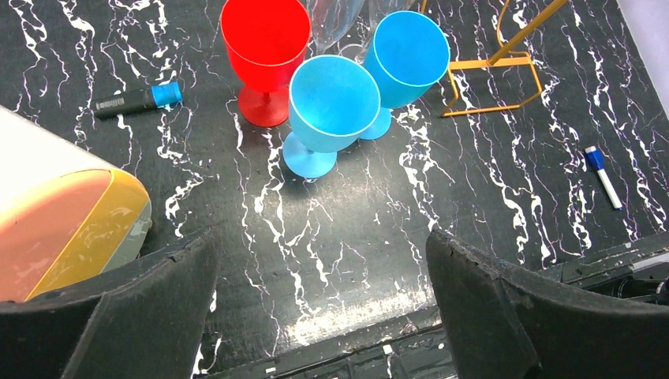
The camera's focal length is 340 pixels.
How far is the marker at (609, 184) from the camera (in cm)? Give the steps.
Real span: about 11.0 cm
Edges: (589, 147), (622, 207)
Span in the image = sqrt((622 - 589)^2 + (207 - 147)^2) = 68 px
Depth = focal length * real span / span in the image = 340 * 11.0 / 68 = 55.0 cm
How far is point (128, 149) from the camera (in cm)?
42.5
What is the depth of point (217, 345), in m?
0.401
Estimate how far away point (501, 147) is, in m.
0.534
